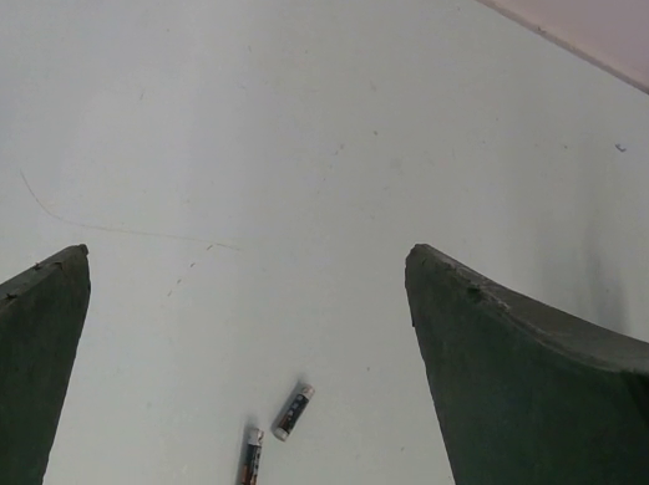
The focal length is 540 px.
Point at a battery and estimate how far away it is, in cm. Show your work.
Position in the image: (287, 420)
Edge pixels: (278, 437), (308, 385)
Span in the image = √((308 − 278)² + (437 − 385)²) = 60 px
True span ≈ 4.2 cm
Distance = focal length × true span / span in the image = 540 × 4.2 / 60 = 37.8 cm
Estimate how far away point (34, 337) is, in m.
0.11
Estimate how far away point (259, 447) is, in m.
0.36
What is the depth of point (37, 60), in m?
0.38
